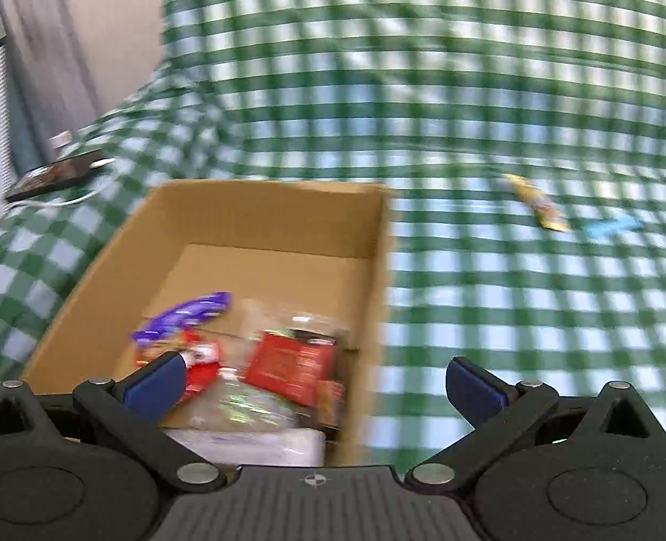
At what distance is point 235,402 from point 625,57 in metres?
0.76

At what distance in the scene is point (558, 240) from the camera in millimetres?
480

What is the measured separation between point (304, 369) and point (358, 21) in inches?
20.69

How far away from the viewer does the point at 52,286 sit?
13.46 inches

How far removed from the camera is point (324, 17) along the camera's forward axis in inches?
21.54

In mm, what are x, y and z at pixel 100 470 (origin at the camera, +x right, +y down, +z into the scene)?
(-37, 33, 51)

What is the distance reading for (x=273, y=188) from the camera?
421mm

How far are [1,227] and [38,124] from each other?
0.51m

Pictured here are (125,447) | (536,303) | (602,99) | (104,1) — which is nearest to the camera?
(125,447)

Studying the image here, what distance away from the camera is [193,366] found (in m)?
0.35

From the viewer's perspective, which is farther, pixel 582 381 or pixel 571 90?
pixel 571 90

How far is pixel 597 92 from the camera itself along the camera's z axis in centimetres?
51.0

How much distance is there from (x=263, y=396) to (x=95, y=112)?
3.147ft

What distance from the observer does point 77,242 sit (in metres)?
0.38

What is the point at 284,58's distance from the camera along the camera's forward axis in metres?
0.59

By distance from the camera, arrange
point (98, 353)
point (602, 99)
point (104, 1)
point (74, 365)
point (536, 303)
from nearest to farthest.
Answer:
point (74, 365) → point (98, 353) → point (536, 303) → point (602, 99) → point (104, 1)

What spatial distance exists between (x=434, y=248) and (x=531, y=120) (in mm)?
302

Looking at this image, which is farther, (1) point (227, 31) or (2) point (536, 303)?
(1) point (227, 31)

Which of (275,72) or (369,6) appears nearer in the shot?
(369,6)

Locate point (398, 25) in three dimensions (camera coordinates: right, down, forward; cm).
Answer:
(10.6, -38.0, 53.4)

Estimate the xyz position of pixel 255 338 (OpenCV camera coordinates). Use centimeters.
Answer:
(-7.6, 6.7, 38.6)

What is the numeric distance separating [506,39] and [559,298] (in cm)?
40.5

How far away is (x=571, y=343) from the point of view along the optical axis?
0.37 metres
